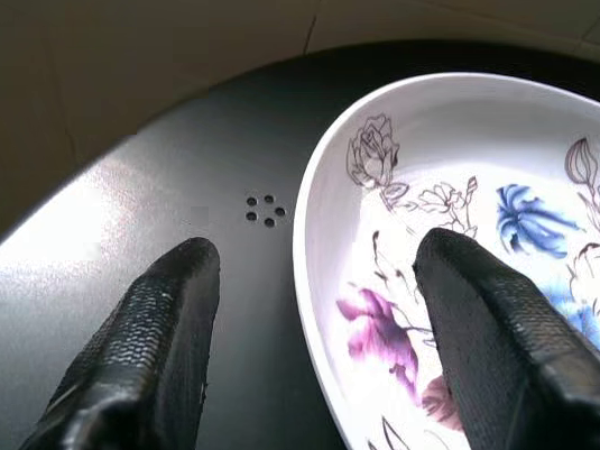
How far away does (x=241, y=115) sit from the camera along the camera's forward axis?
21.6cm

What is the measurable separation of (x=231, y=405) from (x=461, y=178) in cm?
13.6

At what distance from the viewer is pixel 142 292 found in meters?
0.07

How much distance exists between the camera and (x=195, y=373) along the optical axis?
77mm

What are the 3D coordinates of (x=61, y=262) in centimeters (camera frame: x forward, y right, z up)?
(15.0, -8.0, -1.2)

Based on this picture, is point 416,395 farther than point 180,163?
No

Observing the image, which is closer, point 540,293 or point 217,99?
point 540,293

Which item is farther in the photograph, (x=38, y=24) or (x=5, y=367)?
(x=38, y=24)

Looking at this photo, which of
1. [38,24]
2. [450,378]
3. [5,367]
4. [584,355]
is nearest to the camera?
[584,355]

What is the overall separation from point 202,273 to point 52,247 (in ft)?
0.31

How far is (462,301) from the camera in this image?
0.08 metres

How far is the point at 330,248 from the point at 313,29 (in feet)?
0.78

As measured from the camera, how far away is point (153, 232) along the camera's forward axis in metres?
0.17

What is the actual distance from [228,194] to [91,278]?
0.201 feet

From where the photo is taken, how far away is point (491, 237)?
0.619 ft

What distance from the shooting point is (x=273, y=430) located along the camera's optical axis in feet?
0.43

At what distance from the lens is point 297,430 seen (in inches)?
5.20

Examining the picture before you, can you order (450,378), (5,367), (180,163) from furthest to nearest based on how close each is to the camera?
(180,163) > (5,367) > (450,378)

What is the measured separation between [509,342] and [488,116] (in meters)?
0.17

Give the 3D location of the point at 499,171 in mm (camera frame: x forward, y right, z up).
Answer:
(212, 91, 25)

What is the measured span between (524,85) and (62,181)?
8.08 inches

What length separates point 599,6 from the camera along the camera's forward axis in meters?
0.33

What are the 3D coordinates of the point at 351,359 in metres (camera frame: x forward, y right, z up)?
(0.139, 0.015, -0.041)
